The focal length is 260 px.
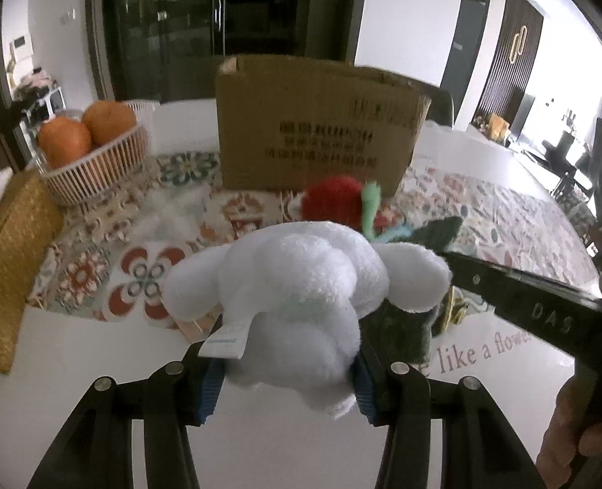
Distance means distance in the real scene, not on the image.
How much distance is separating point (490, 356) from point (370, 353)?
229 mm

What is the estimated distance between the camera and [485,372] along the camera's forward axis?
189 mm

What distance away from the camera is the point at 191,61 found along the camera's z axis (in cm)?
50.0

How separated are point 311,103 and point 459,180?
356mm

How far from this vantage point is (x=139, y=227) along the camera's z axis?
25.9 centimetres

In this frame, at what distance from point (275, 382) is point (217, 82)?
259 mm

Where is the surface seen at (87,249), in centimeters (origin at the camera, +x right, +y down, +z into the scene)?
(-25.9, 0.3, 22.9)

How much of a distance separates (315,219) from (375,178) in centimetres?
12.4

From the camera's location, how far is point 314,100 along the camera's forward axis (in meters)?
0.23

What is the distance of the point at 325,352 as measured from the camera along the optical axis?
0.08 meters

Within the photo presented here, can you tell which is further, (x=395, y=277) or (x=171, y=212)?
(x=171, y=212)

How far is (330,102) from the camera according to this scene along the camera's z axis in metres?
0.23

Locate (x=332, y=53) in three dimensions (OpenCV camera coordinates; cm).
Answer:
(21.7, -120.4, 126.9)

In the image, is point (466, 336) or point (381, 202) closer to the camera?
point (466, 336)

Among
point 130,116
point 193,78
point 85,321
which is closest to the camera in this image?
point 85,321

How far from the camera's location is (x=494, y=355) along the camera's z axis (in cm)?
20.2

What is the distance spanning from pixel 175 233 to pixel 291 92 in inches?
7.73

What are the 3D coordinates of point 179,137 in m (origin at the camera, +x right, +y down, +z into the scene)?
(-0.224, -0.204, 0.407)

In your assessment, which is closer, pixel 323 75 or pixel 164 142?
pixel 323 75

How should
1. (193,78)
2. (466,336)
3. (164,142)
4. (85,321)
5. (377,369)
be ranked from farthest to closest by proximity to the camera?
(193,78) → (164,142) → (466,336) → (85,321) → (377,369)

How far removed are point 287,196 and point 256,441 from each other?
26.8cm

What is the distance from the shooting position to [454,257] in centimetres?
13.6

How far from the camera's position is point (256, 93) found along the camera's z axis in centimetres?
22.2
